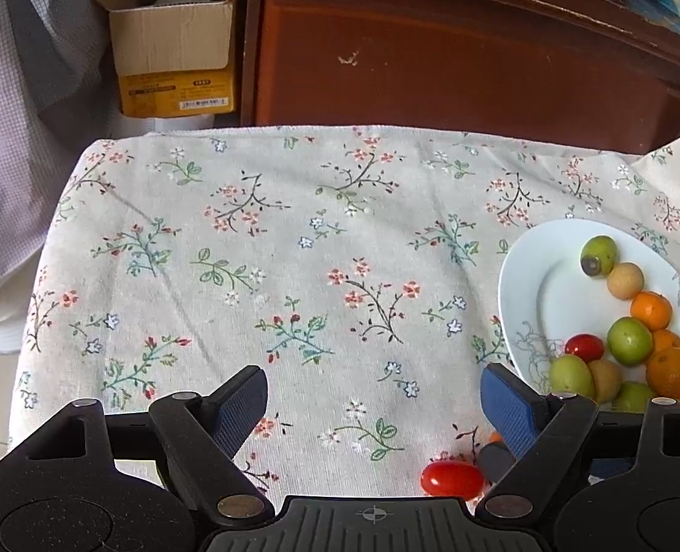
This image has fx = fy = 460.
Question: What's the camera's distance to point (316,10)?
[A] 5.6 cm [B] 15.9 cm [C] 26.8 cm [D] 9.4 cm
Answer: [C]

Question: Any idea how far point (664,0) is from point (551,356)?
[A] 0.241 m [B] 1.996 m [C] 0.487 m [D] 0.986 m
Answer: [C]

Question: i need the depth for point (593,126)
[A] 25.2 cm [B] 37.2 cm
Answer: [B]

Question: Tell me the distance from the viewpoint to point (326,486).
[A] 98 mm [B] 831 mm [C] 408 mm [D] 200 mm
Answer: [D]

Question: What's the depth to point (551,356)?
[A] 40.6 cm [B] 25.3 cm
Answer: [B]

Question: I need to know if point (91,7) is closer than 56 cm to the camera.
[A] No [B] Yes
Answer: [B]

